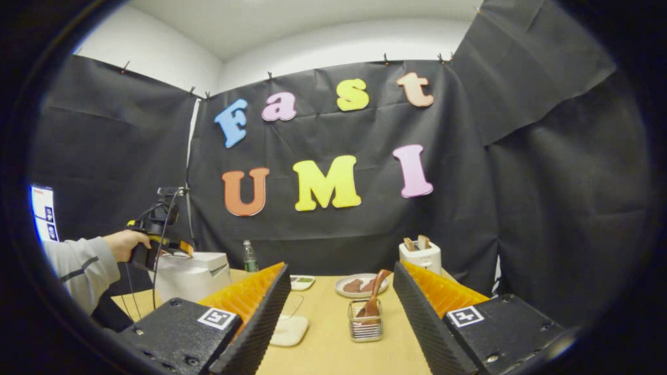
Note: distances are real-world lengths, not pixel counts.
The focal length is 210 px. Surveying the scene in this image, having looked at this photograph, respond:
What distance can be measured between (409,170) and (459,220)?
1.336 ft

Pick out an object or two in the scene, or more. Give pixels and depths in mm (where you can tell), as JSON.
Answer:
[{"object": "cooker", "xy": [192, 274], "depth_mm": 430}, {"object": "wire chopstick holder", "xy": [365, 327]}, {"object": "wooden spoon", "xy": [372, 293], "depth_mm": 441}]

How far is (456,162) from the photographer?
97.6cm

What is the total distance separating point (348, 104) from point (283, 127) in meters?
0.433

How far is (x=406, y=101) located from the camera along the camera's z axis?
1.110 m

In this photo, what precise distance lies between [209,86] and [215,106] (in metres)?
0.794

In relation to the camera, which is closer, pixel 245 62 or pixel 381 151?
pixel 381 151

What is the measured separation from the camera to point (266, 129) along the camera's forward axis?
121.3 cm

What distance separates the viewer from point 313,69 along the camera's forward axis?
124.8 centimetres

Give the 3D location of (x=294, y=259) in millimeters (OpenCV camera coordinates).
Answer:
(-222, 461, 1101)

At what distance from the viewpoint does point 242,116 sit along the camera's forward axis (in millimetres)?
1221

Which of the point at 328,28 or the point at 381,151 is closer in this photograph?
the point at 381,151

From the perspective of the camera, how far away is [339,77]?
1219 mm

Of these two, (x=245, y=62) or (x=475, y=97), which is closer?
(x=475, y=97)

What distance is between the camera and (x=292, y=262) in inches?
43.32

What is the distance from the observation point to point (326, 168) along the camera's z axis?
1.160 m

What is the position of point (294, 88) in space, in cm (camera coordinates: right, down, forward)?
(-26.6, -74.6, 123.5)

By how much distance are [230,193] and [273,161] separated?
0.352 m
